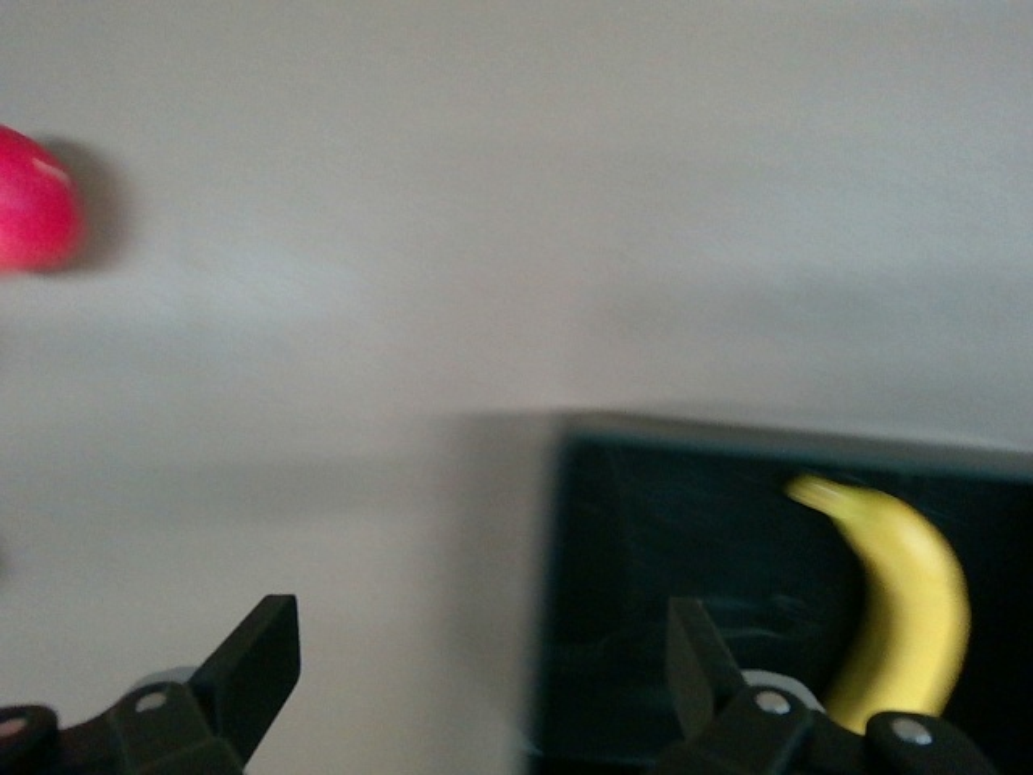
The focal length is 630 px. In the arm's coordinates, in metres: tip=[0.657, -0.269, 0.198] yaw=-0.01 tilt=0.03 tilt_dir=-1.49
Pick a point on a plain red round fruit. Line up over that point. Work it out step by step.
Plain red round fruit: at (41, 218)
Where the gripper would land: (503, 460)
Gap right in the picture ≈ -0.214 m
Gap up in the picture ≈ 0.132 m
Picture right, in the arm's axes = (cos(yaw), sin(yaw)) = (cos(-0.01), sin(-0.01)) = (1.000, -0.010)
Picture up, in the arm's axes = (-sin(yaw), cos(yaw)) = (0.010, 1.000)
Move = gap right × picture right + gap up × picture up = -0.214 × (1.000, -0.010) + 0.132 × (0.010, 1.000) = (-0.213, 0.134) m
New position = tip + move = (0.657, -0.269) + (-0.213, 0.134) = (0.444, -0.135) m
Distance to move = √((-0.213)² + 0.134²) = 0.252 m
Lined up already (within 0.02 m)? 0.252 ≥ 0.02, so no
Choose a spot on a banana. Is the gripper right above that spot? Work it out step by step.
Banana: at (906, 657)
Where the gripper would land: (503, 460)
Gap right in the picture ≈ 0.221 m
Gap up in the picture ≈ -0.108 m
Picture right, in the arm's axes = (cos(yaw), sin(yaw)) = (cos(-0.01), sin(-0.01)) = (1.000, -0.010)
Picture up, in the arm's axes = (-sin(yaw), cos(yaw)) = (0.010, 1.000)
Move = gap right × picture right + gap up × picture up = 0.221 × (1.000, -0.010) + (-0.108) × (0.010, 1.000) = (0.220, -0.110) m
New position = tip + move = (0.657, -0.269) + (0.220, -0.110) = (0.877, -0.379) m
Distance to move = √(0.220² + (-0.110)²) = 0.246 m
Lined up (within 0.02 m)? 0.246 ≥ 0.02, so no
